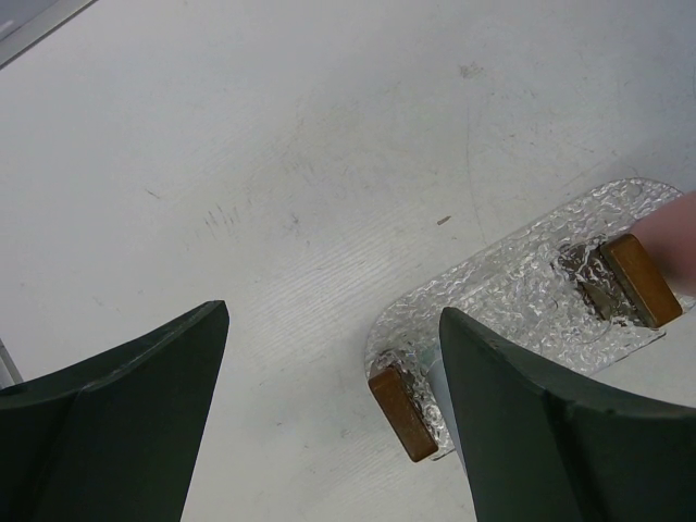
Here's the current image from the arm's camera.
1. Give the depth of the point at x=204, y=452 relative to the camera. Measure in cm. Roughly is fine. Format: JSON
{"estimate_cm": 36}
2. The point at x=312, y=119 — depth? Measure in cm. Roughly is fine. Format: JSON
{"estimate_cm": 37}
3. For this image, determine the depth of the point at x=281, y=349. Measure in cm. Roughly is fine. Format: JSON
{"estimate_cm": 36}
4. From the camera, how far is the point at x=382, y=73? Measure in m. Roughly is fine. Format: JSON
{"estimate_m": 0.37}
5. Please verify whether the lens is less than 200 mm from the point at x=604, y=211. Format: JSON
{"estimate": false}
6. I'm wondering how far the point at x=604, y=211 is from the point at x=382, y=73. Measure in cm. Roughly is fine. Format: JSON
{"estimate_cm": 22}
